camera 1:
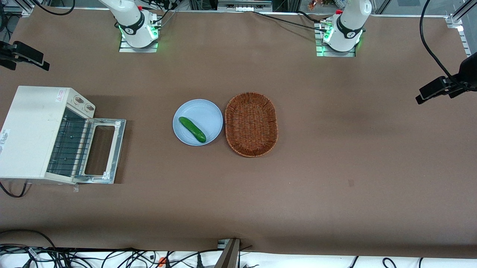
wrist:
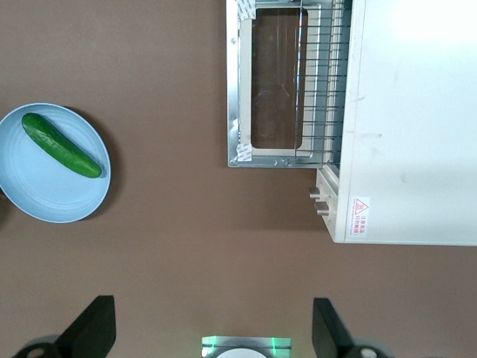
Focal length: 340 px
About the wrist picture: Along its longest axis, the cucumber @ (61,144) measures 162 millimetres.
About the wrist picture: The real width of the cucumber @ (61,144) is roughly 42 millimetres.
